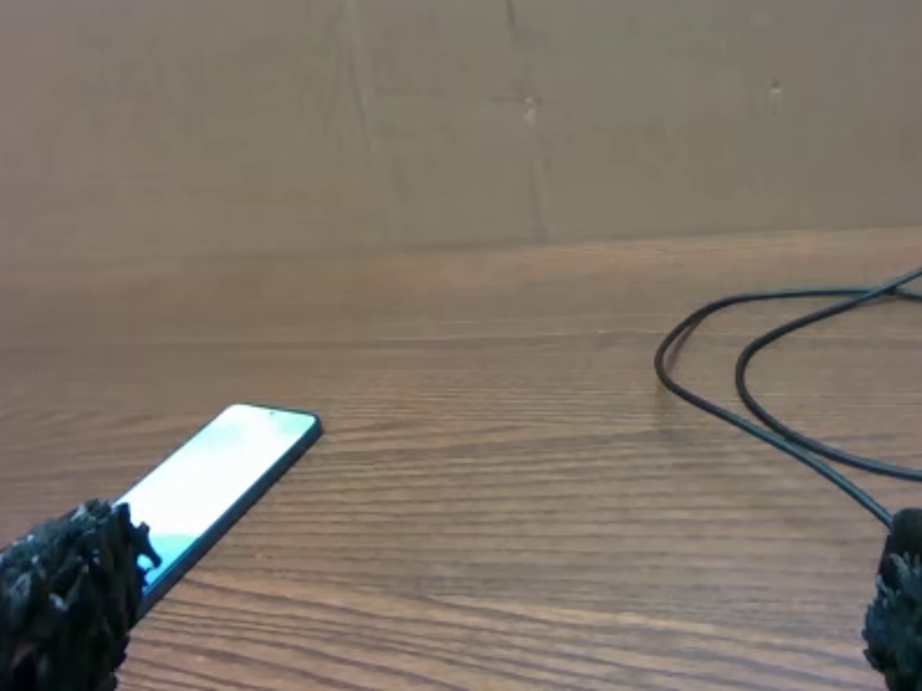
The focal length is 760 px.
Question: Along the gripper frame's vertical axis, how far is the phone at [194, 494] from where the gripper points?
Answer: down 0.207 m

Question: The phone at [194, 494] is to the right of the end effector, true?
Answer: no

